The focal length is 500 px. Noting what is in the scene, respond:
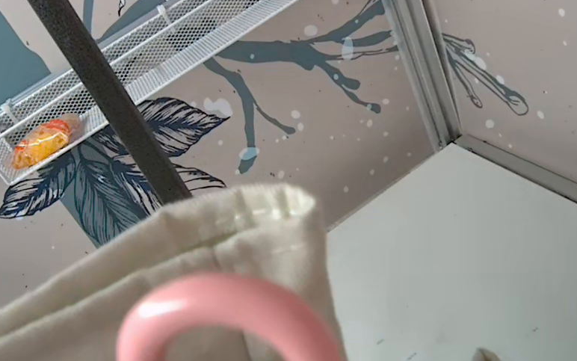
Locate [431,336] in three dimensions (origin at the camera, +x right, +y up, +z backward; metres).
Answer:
(0.149, -0.154, -0.555)

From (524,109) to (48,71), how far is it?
0.609 meters

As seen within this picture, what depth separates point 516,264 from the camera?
577mm

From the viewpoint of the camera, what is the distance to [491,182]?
0.687 metres

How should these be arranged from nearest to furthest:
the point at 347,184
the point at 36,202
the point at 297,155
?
the point at 36,202, the point at 297,155, the point at 347,184

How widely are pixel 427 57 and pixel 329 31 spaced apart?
15.6 centimetres

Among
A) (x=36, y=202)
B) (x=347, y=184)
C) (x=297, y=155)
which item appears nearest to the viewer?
(x=36, y=202)

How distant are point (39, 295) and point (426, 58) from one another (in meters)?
0.752

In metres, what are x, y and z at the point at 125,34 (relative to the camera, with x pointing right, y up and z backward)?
(-0.203, 0.169, -0.604)

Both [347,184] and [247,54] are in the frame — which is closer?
[247,54]

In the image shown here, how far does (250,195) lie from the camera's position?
0.093 metres

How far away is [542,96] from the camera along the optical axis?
63.9 centimetres

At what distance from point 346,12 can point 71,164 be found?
1.409 ft

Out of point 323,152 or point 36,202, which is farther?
point 323,152

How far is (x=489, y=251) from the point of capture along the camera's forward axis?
0.606 m

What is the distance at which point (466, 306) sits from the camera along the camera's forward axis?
1.853 feet

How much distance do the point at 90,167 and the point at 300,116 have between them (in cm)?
30.8

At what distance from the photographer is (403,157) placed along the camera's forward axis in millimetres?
848

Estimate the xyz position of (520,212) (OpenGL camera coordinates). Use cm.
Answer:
(27.3, -3.5, -62.9)

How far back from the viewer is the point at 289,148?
76.4 centimetres

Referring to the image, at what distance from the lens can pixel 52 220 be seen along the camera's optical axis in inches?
26.14

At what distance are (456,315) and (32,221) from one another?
539 millimetres
